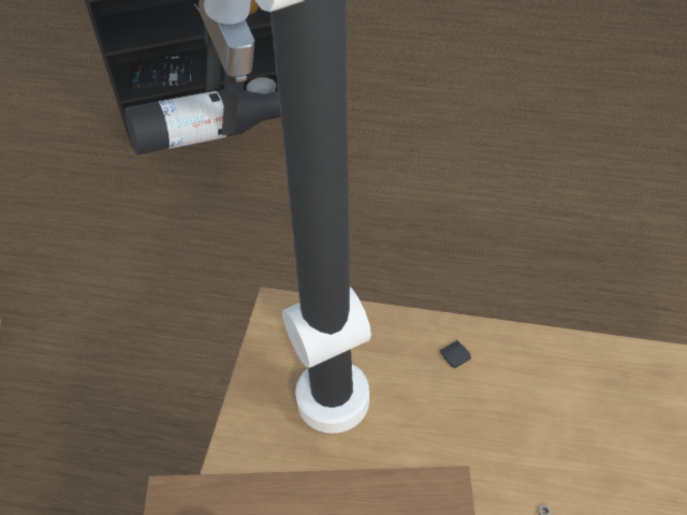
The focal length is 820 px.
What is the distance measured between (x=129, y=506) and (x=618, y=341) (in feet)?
4.151

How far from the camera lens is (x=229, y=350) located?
2.196 metres

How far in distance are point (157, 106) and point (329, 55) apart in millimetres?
452

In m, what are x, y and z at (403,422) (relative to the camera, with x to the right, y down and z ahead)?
(0.079, 0.220, 1.096)

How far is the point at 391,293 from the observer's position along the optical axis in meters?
2.296

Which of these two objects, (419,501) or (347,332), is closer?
(347,332)

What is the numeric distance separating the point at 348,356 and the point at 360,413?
0.111 meters

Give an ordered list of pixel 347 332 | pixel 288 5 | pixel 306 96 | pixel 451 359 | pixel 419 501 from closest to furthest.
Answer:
pixel 288 5
pixel 306 96
pixel 347 332
pixel 419 501
pixel 451 359

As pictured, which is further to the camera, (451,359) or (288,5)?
(451,359)

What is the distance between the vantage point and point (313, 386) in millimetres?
1050

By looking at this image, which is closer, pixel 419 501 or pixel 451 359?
pixel 419 501

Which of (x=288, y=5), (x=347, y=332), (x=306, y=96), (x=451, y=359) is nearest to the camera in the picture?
(x=288, y=5)

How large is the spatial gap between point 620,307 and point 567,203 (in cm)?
39.7

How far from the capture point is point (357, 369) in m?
1.110

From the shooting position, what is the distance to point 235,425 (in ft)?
3.615

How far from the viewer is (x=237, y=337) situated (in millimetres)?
2222

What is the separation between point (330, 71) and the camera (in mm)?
636

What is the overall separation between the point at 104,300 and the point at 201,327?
30.2 centimetres

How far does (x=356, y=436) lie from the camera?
3.560 ft

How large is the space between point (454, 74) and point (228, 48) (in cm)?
210.6

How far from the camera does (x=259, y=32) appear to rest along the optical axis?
2.740 metres

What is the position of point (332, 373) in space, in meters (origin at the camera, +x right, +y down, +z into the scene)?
(-0.014, 0.143, 1.009)

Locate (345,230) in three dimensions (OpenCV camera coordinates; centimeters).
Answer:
(0.2, -2.7, 80.9)
